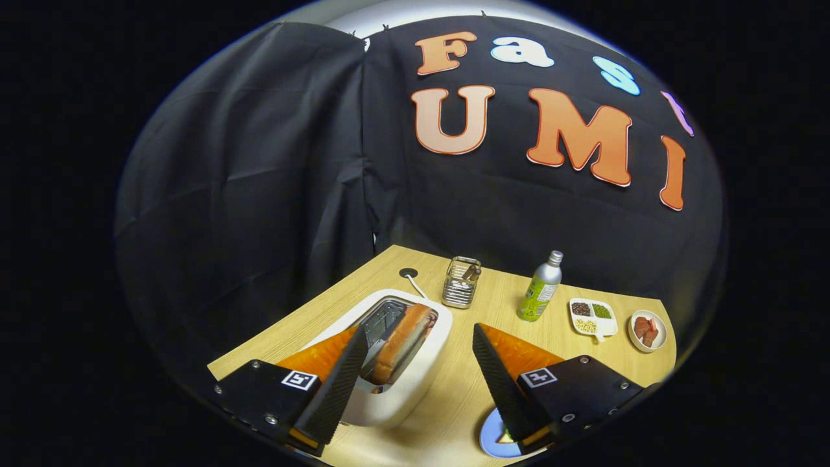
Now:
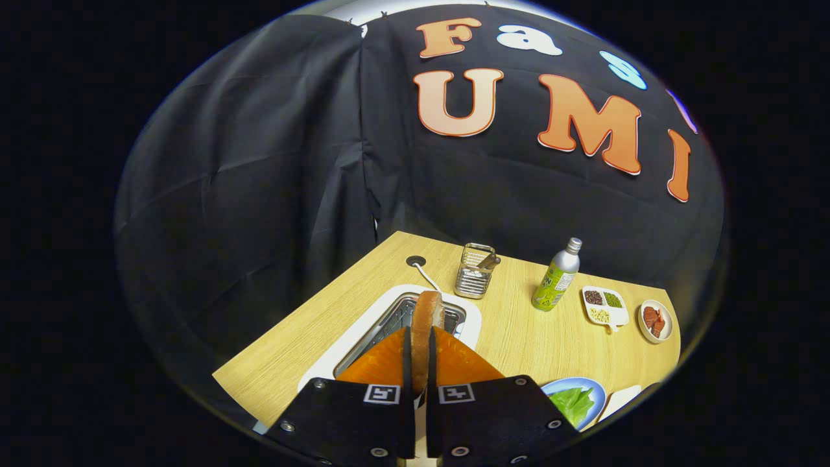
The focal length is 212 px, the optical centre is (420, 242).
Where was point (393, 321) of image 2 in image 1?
[374, 320]
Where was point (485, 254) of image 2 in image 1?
[468, 266]
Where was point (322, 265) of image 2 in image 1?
[322, 274]
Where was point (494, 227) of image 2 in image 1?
[485, 241]
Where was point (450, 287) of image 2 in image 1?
[438, 297]
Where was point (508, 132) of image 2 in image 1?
[498, 149]
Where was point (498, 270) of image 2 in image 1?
[487, 282]
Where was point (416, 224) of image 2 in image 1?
[412, 238]
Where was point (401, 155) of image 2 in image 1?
[399, 172]
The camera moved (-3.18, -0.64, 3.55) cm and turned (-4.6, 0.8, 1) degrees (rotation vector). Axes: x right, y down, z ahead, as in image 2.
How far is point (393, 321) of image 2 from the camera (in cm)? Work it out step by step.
Match in image 1: (374, 320)
Lens distortion: too large to triangulate
Depth: about 21.4 cm
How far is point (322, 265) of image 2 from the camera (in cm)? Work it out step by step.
Match in image 1: (322, 274)
Lens distortion: too large to triangulate
Depth: about 80.5 cm
